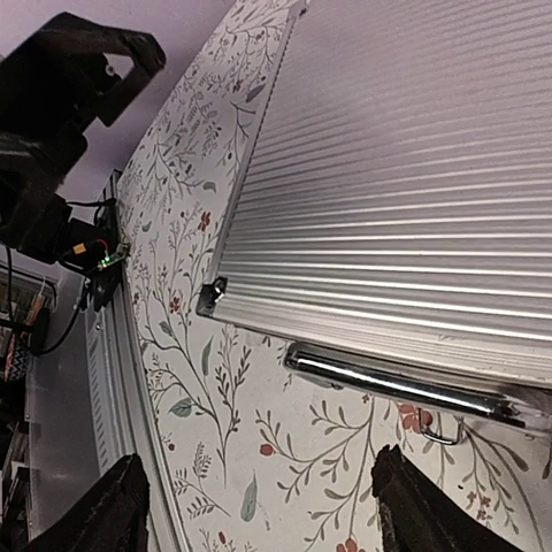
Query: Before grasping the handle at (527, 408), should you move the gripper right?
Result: Yep.
